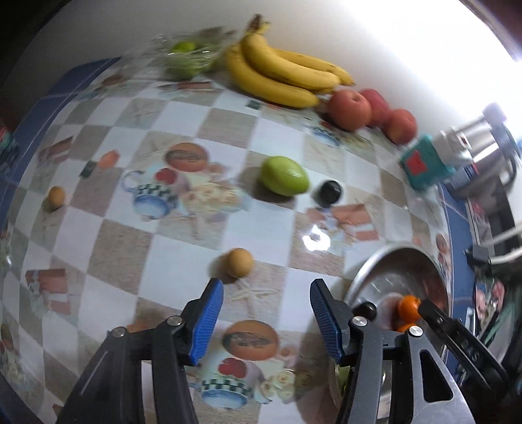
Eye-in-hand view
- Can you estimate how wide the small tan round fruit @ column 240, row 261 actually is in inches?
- Best guess: 0.9 in.
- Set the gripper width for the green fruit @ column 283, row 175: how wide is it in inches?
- 2.0 in
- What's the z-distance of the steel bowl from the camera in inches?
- Depth: 8.8 in.
